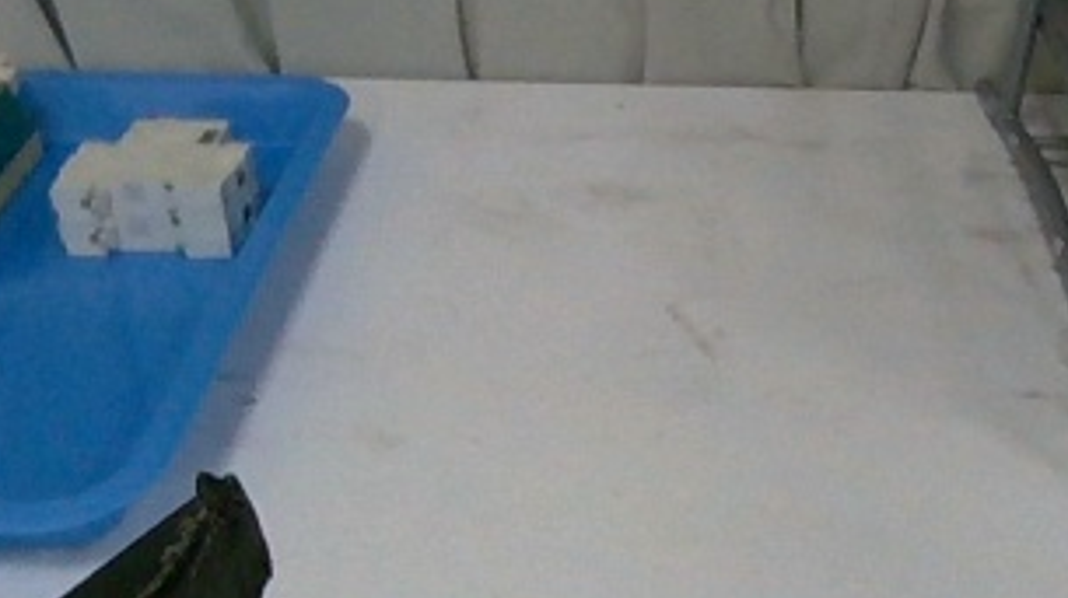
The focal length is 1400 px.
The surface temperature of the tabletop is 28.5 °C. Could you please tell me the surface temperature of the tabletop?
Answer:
The surface temperature of the tabletop is 28.5 °C.
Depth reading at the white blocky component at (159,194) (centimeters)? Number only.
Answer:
58.5
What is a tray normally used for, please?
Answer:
Holding or carrying items
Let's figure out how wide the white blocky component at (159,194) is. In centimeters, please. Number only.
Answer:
8.4
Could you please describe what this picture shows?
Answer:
A white blocky component sits in a blue tray on a lightly marked white surface, with a dark gripper tip at the lower left and pale hanging material behind.
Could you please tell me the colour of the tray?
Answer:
Blue
